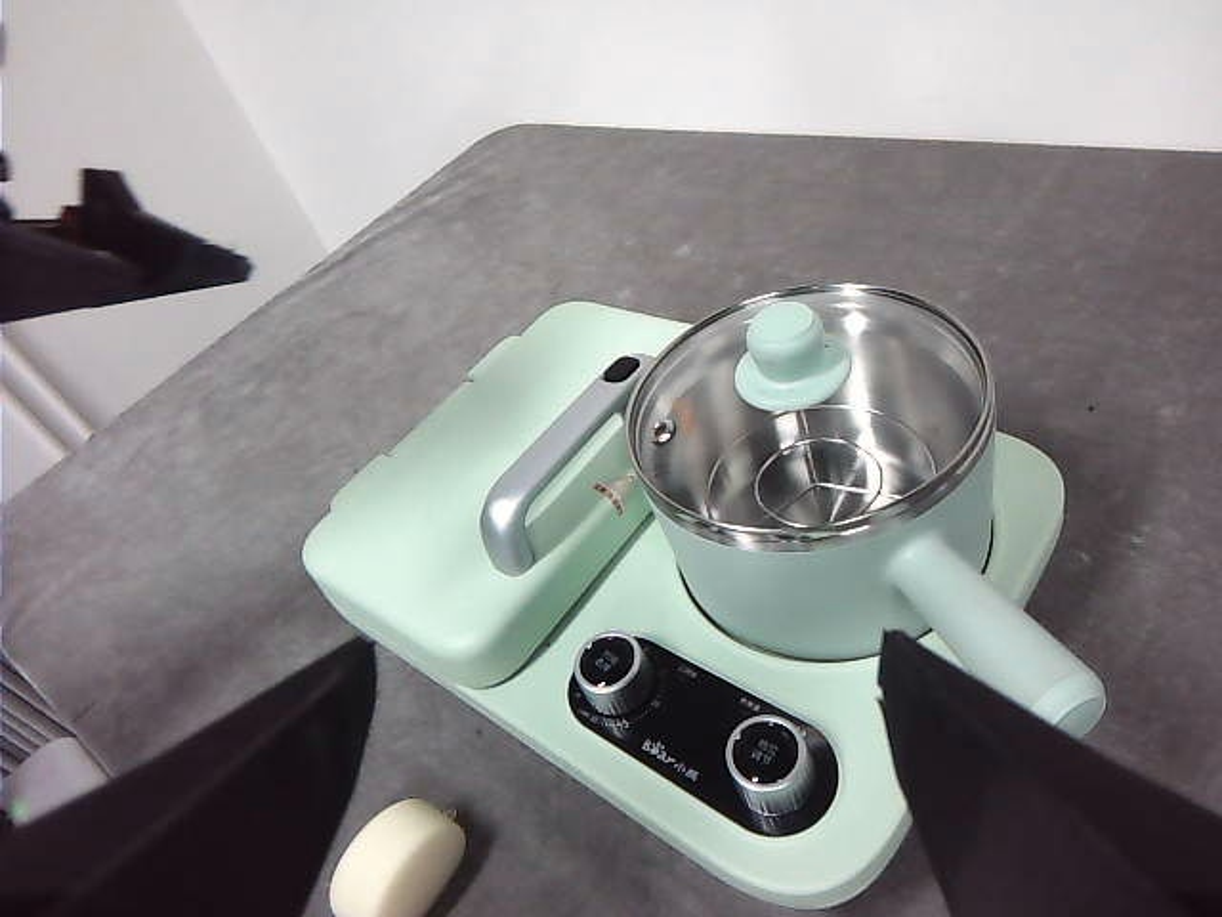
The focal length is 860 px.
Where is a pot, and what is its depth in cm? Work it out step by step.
Position in the image: (812, 428)
Edge pixels: (781, 654), (879, 288)
Size in pixels = √((879 - 781)² + (654 - 288)²) = 379 px
Physical size ≈ 17.1 cm
Depth = focal length × physical size / size in pixels = 860 × 17.1 / 379 = 38.8 cm
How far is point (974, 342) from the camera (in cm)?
35.8
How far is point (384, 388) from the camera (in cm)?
75.2
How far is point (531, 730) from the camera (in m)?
0.404
